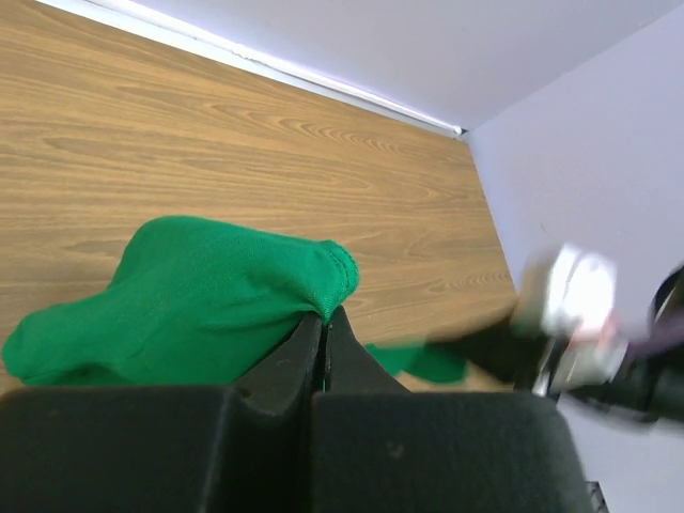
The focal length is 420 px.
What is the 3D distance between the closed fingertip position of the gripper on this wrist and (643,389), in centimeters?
24.1

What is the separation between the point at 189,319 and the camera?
15.3 centimetres

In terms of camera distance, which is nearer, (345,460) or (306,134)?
(345,460)

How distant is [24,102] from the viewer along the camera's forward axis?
339 mm

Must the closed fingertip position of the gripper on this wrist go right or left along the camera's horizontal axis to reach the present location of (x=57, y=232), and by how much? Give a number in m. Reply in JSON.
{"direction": "left", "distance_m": 0.221}

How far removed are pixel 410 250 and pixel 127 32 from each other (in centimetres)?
44.0

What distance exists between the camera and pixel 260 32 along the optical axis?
1.716 ft

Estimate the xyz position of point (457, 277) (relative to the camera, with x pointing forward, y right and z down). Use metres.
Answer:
(0.698, 0.188, 0.025)

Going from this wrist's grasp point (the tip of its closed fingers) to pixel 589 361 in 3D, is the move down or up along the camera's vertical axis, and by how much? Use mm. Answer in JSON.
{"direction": "down", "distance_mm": 47}

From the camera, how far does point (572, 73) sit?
76.9 cm

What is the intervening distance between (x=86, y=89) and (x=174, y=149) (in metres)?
0.09

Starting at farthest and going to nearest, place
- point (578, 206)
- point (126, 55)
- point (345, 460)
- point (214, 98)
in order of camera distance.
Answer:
point (578, 206)
point (214, 98)
point (126, 55)
point (345, 460)

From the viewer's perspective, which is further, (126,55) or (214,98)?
(214,98)

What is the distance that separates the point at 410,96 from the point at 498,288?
0.39 meters

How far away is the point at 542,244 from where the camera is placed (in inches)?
32.39

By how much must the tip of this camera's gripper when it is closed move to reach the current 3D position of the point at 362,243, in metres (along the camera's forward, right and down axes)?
(0.415, 0.029, -0.042)

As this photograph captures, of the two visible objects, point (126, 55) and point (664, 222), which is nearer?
point (126, 55)

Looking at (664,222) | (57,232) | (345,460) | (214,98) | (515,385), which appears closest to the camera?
(345,460)

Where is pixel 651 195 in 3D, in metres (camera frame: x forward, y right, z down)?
(0.694, 0.513, -0.113)

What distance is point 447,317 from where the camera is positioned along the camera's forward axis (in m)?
0.64

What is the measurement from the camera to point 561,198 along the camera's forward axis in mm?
793

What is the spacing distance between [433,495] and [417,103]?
812 mm

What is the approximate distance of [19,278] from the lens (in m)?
0.30

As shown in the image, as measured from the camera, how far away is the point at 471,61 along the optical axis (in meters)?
0.68

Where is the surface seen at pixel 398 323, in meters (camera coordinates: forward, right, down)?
(0.562, 0.071, 0.081)

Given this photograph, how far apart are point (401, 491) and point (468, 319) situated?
684 mm
